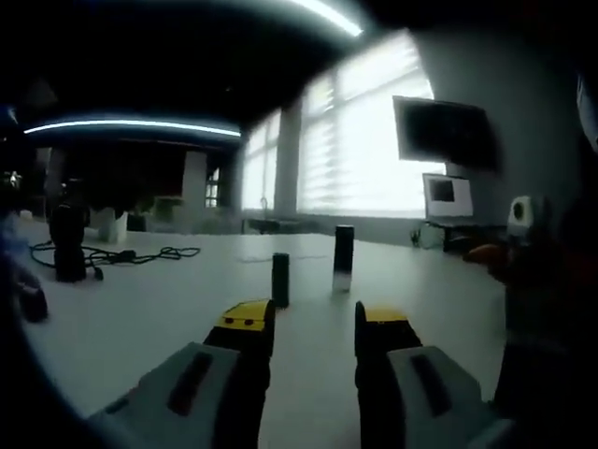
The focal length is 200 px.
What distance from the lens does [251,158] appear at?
12.723 feet

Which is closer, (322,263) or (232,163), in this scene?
(322,263)

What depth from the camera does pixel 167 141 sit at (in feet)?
10.884

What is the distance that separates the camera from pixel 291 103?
2.690m

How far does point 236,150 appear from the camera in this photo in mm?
4512

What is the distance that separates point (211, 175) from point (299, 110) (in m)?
3.327

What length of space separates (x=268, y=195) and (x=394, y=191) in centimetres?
217.6

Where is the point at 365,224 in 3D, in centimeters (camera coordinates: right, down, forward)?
(50.3, 6.2, 162.8)

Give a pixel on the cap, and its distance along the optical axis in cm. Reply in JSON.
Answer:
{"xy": [280, 280], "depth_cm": 27.4}

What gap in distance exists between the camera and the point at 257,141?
3703 millimetres

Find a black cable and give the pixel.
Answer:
(112, 253)

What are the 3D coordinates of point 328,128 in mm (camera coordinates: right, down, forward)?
(244, -977, 2026)

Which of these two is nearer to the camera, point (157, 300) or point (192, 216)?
point (157, 300)

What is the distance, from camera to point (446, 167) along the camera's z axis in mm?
1015

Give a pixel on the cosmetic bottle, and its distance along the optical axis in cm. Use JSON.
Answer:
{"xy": [344, 259], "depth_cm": 35.4}

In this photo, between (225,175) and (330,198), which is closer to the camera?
(330,198)

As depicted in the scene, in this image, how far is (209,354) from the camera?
2.05 inches

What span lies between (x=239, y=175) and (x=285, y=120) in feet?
6.517

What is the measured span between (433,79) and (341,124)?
1059mm

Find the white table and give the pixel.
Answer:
(140, 318)

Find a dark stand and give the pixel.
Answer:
[68, 243]

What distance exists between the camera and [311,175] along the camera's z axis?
2256 millimetres
